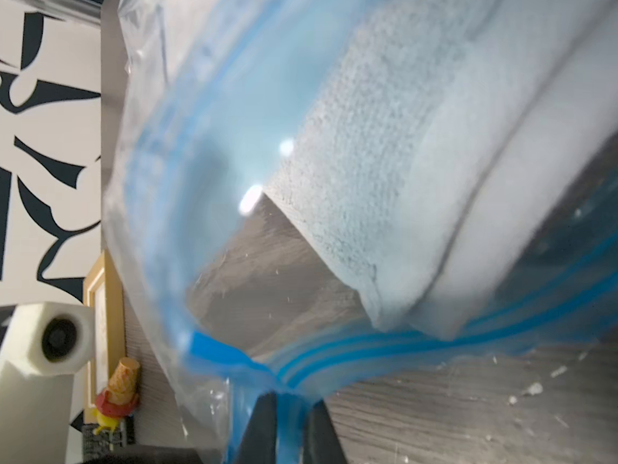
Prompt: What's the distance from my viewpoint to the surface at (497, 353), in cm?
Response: 12.7

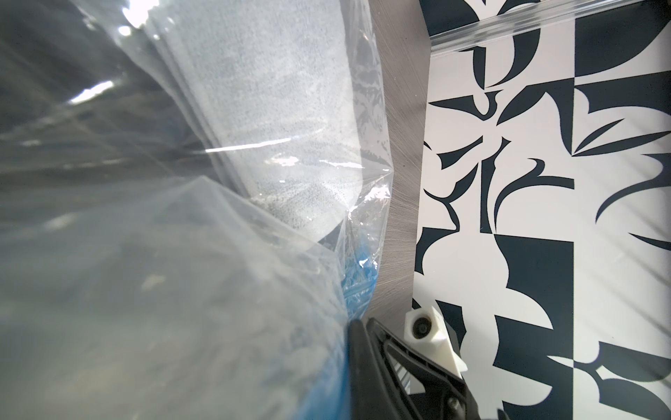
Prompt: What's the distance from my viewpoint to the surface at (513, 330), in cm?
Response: 49.5

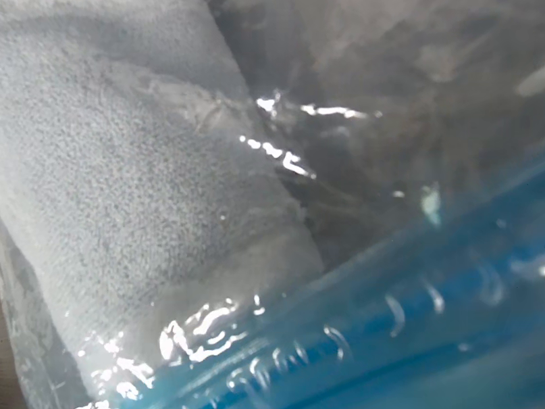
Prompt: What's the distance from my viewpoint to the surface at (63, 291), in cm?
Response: 13.1

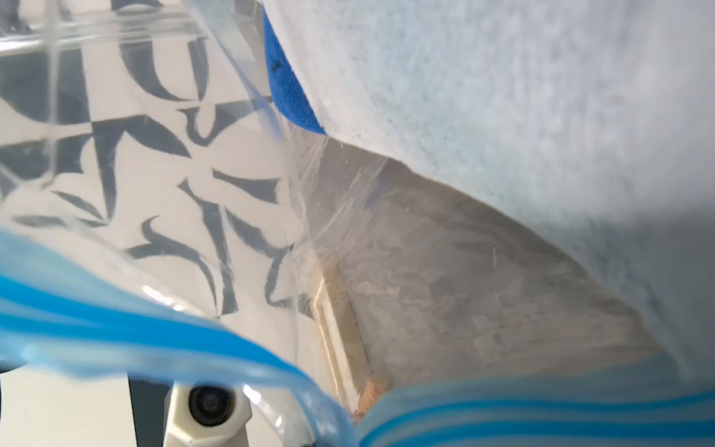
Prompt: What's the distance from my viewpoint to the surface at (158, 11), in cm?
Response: 63.8

